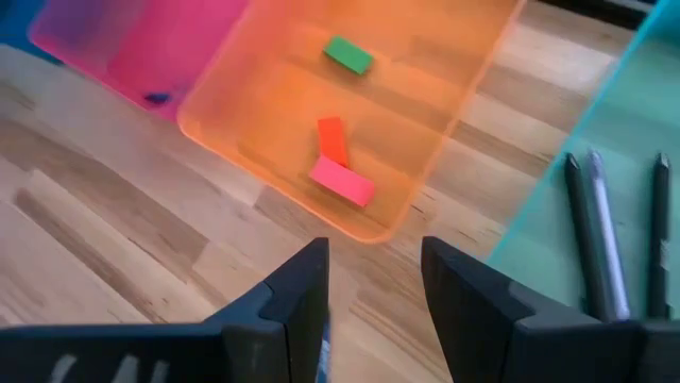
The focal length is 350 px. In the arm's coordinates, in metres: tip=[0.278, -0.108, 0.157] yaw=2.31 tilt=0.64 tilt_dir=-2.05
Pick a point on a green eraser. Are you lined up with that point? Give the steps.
Green eraser: at (341, 49)
Where the gripper would land if it went straight down: (413, 266)
Offset right in the image ≈ -0.056 m
Offset up in the image ≈ 0.192 m
Image right, in the arm's axes = (cos(yaw), sin(yaw)) = (cos(2.31), sin(2.31)) = (-0.674, 0.739)
Image up, in the arm's axes = (-sin(yaw), cos(yaw)) = (-0.739, -0.674)
Move = offset right × image right + offset up × image up = -0.056 × (-0.674, 0.739) + 0.192 × (-0.739, -0.674) = (-0.104, -0.171) m
Goal = tip + move = (0.278, -0.108) + (-0.104, -0.171) = (0.174, -0.279) m
Distance to move = √((-0.104)² + (-0.171)²) = 0.200 m
Lined up (within 0.02 m)? 0.200 ≥ 0.02, so no
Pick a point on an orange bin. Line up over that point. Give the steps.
Orange bin: at (272, 88)
Where the gripper would land if it went straight down: (413, 266)
Offset right in the image ≈ -0.126 m
Offset up in the image ≈ 0.165 m
Image right, in the arm's axes = (cos(yaw), sin(yaw)) = (cos(2.31), sin(2.31)) = (-0.674, 0.739)
Image up, in the arm's axes = (-sin(yaw), cos(yaw)) = (-0.739, -0.674)
Move = offset right × image right + offset up × image up = -0.126 × (-0.674, 0.739) + 0.165 × (-0.739, -0.674) = (-0.037, -0.204) m
Goal = tip + move = (0.278, -0.108) + (-0.037, -0.204) = (0.241, -0.312) m
Distance to move = √((-0.037)² + (-0.204)²) = 0.207 m
Lined up to begin with (within 0.02 m)? 0.207 ≥ 0.02, so no
